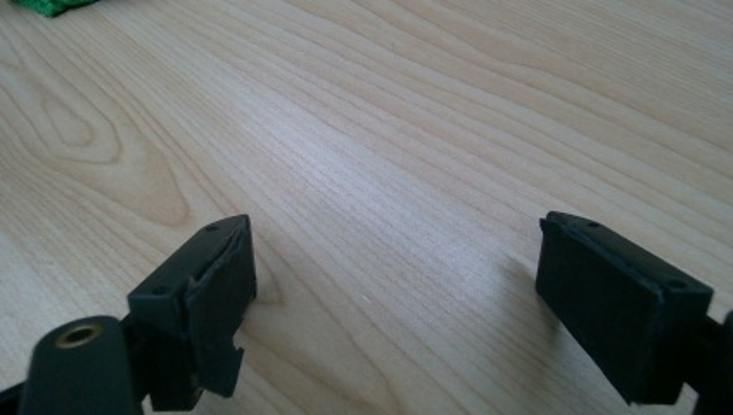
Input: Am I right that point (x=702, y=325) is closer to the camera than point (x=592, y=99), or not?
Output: Yes.
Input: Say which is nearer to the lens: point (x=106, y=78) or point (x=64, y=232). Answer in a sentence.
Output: Point (x=64, y=232) is closer.
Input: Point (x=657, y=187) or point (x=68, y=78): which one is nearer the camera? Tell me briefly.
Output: Closer: point (x=657, y=187)
